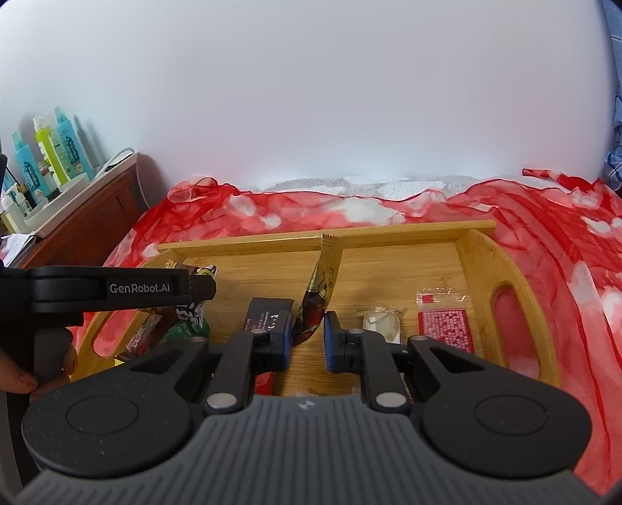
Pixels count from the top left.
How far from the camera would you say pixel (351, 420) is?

About 5.0 cm.

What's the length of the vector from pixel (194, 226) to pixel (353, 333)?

About 36.7 cm.

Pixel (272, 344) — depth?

About 9.5 cm.

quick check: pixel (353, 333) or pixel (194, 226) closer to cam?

Pixel (353, 333).

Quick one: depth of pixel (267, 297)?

About 23.4 cm.

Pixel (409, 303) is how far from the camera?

About 21.2 cm.

